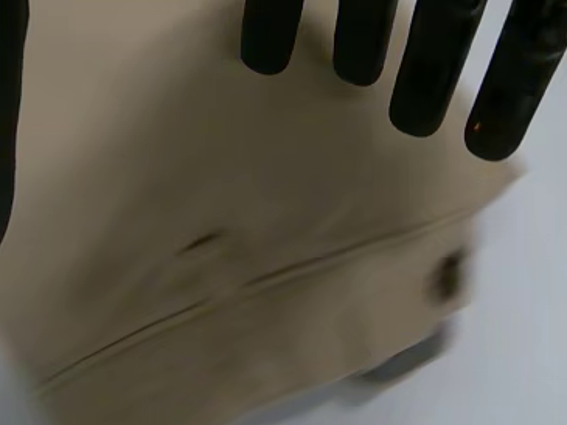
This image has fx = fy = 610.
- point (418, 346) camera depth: 11.7 inches
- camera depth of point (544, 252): 15.1 inches
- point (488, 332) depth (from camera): 12.8 inches
